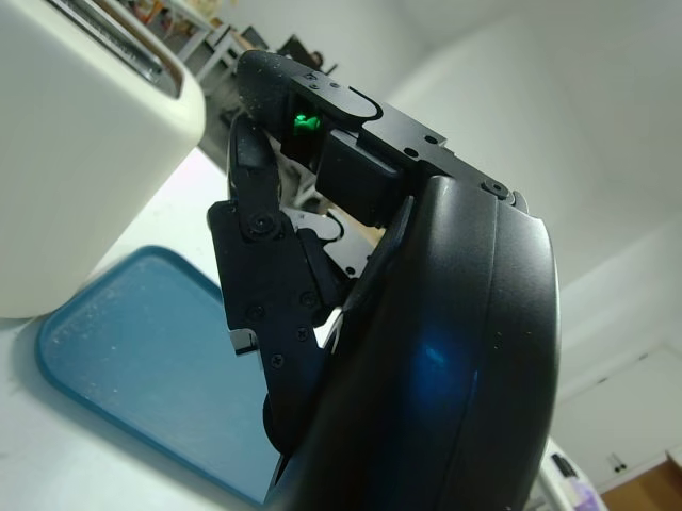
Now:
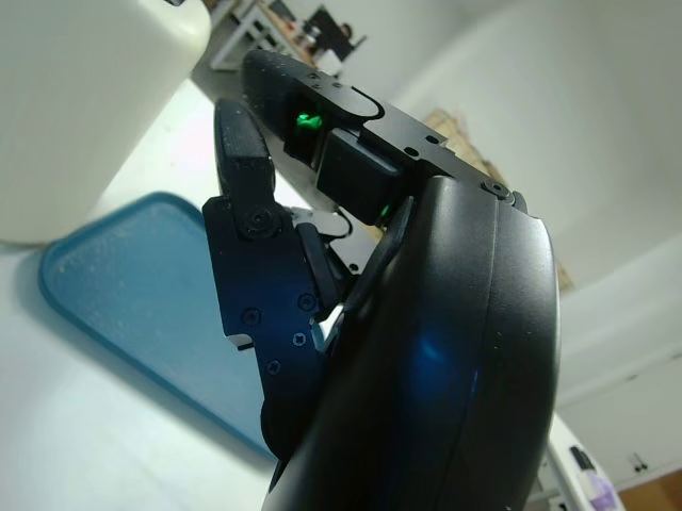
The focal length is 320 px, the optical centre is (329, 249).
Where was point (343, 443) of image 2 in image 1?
on the gripper
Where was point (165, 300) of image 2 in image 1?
[158, 359]
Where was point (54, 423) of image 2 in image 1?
[60, 503]
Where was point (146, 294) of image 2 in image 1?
[139, 355]
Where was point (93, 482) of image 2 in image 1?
out of view
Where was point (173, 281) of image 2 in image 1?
[164, 337]
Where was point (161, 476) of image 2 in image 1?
out of view
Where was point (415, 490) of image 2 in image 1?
on the gripper
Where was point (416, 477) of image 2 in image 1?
on the gripper
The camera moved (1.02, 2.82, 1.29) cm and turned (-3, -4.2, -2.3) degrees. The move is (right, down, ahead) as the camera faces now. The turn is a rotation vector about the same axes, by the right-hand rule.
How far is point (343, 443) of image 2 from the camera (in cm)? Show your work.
Match in image 1: it moves with the camera, so can't triangulate
Depth by eye ~ 5.5 cm
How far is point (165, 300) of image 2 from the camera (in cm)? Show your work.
Match in image 1: (158, 359)
Lens distortion: small
Without the rotation = (158, 359) rotated by (3, 4.2, 2.3) degrees = (186, 331)
Shift in y = 331 - 300 = 31 px
Pixels from centre = 331 - 249 = 82 px
Depth = (focal length * move down - pixels from centre * move ahead) / shift = (320 * 2.82 - 82 * 1.29) / 31 = (902.4 - 105.78) / 31 = 796.62 / 31 = 25.7 cm
